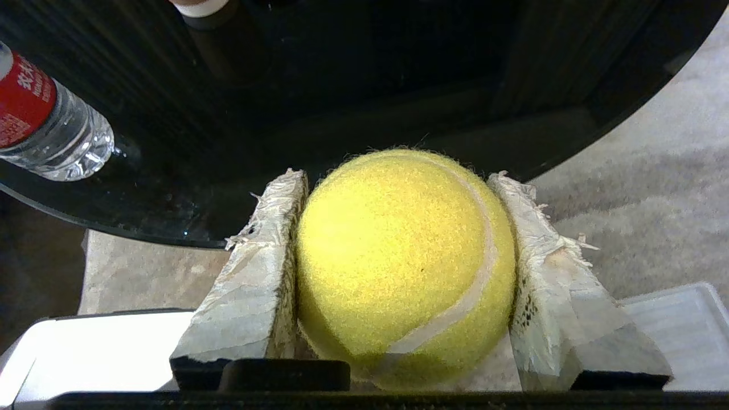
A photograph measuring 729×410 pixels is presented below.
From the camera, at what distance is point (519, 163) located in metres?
0.269

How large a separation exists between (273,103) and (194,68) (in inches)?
3.50

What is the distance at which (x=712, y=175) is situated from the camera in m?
0.680

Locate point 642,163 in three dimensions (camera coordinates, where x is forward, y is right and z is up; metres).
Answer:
(0.700, 0.539, 0.086)

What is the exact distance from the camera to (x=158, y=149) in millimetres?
304

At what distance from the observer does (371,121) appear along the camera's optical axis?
29.4 centimetres

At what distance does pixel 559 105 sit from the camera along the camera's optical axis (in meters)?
0.283

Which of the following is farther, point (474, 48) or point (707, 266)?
point (707, 266)

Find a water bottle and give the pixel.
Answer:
(52, 130)

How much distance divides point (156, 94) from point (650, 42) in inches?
16.54

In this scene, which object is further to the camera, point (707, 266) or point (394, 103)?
point (707, 266)

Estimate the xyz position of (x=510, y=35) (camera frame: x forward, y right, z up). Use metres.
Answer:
(0.310, 0.125, 0.148)

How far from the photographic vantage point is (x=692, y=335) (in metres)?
0.591

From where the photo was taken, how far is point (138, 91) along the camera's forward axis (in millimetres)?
327

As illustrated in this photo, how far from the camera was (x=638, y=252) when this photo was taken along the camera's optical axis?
64.5cm

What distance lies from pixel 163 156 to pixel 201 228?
0.078 meters

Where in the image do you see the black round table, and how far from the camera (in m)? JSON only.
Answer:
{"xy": [342, 113], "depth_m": 0.299}

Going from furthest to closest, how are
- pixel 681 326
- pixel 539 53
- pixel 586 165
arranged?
pixel 586 165 > pixel 681 326 > pixel 539 53

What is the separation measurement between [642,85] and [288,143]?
11.10 inches
